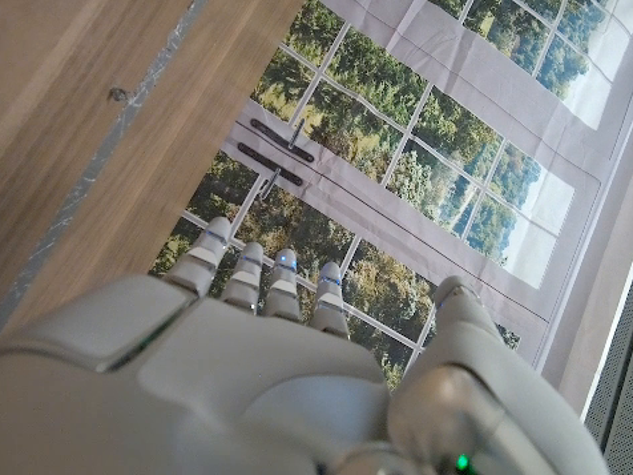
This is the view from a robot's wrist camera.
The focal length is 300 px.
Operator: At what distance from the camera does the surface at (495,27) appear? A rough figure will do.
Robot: 0.63 m
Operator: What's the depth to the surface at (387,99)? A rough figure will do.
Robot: 0.58 m
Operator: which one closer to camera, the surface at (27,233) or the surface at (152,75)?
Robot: the surface at (27,233)
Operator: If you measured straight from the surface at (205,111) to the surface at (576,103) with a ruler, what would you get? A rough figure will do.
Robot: 0.79 m
